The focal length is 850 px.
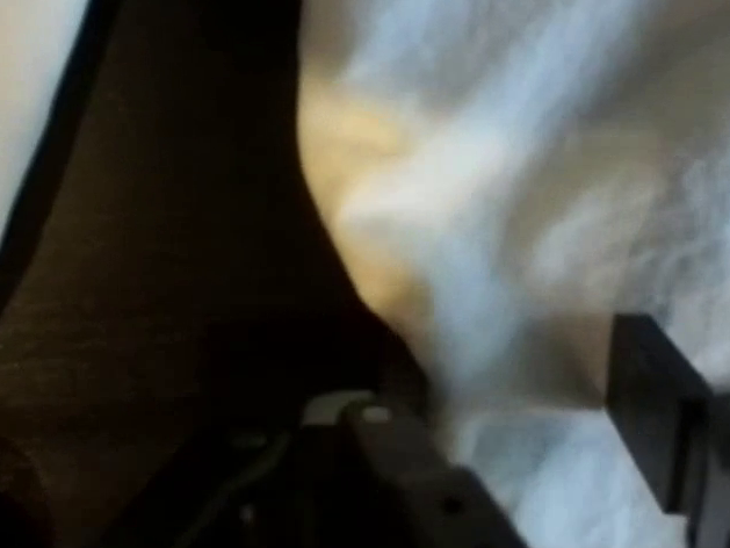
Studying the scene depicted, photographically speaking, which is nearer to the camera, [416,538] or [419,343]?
[416,538]

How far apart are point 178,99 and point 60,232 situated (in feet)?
0.095

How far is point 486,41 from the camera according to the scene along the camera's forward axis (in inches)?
5.51

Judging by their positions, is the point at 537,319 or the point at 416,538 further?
the point at 537,319

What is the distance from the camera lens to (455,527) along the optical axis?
0.304 ft

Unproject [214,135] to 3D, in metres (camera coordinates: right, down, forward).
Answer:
(-0.025, -0.023, 0.140)

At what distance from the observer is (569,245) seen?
0.154m

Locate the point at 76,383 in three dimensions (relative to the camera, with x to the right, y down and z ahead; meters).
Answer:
(-0.049, 0.019, 0.145)

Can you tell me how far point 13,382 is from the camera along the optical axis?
142 mm

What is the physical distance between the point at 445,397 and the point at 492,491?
0.079 feet

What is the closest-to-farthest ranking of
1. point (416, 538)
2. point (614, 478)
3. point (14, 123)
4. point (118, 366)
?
point (416, 538) → point (14, 123) → point (118, 366) → point (614, 478)

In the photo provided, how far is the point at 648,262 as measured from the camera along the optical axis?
0.159 metres

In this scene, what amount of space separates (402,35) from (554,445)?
0.083 meters

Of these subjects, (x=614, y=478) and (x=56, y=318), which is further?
(x=614, y=478)

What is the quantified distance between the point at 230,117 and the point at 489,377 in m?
0.066

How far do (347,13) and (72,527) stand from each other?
0.100 metres

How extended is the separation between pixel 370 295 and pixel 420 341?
0.013 m

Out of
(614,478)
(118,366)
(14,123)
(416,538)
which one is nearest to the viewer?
(416,538)

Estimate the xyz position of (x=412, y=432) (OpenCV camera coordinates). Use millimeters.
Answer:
(7, 23, 121)

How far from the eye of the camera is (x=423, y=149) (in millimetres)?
142

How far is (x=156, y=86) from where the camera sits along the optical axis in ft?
0.445

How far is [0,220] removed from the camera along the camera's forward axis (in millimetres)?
129

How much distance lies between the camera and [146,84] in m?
0.135
